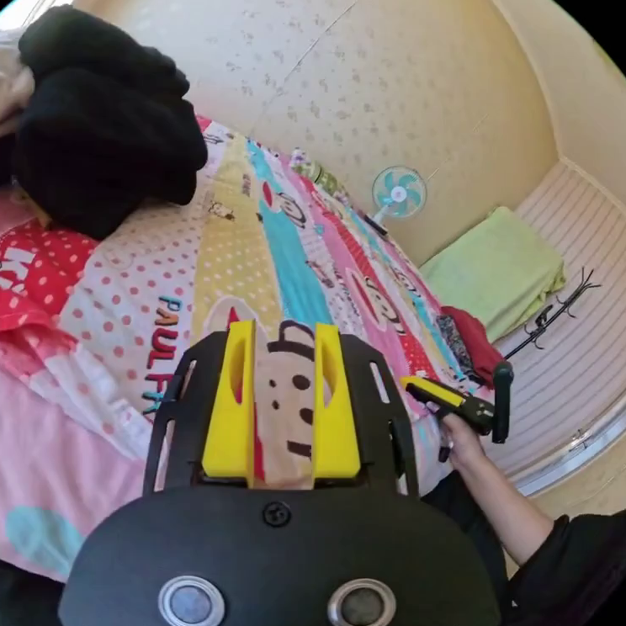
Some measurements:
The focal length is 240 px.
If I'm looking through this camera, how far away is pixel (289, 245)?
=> 56.8 cm
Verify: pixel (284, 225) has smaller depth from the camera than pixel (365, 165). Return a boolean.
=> True
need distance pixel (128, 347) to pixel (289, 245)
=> 45.1 cm
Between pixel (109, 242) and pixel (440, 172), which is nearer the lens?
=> Pixel (109, 242)
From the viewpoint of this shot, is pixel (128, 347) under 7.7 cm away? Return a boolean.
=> False
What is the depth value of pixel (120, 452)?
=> 12.0 cm
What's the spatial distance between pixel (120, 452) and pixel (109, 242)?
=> 26.4 cm
